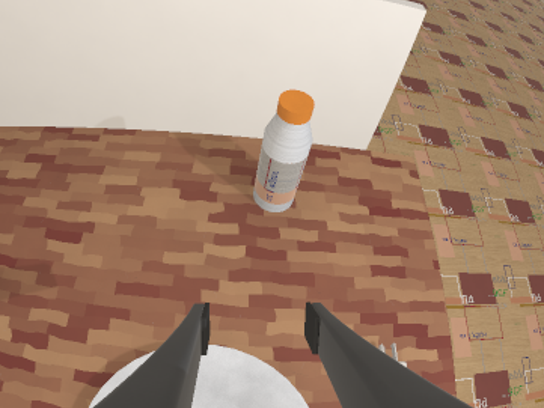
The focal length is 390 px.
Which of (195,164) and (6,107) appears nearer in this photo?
(195,164)

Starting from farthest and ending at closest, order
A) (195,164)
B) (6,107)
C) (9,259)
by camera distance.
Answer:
1. (6,107)
2. (195,164)
3. (9,259)

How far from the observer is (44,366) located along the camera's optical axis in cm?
28.7

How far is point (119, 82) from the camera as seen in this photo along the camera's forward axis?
1.887 ft

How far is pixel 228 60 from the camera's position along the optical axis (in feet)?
1.816

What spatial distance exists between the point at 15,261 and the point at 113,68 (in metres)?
0.348

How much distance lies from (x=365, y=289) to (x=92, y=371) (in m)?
0.271

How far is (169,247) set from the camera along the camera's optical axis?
0.374m

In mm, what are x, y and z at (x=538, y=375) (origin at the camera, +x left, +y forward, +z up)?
(-933, 1041, -567)

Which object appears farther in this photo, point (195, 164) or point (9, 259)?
point (195, 164)

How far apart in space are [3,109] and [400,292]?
72.0 centimetres

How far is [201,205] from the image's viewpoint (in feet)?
1.335

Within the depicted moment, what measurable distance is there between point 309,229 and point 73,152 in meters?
0.290

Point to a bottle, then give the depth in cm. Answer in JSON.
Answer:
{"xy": [284, 151], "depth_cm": 33.7}

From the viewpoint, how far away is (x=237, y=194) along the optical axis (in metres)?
0.421

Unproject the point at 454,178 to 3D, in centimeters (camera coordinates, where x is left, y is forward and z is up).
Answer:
(-73.5, 146.2, 10.5)

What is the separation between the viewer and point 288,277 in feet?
1.233

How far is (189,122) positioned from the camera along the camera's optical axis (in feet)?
2.162
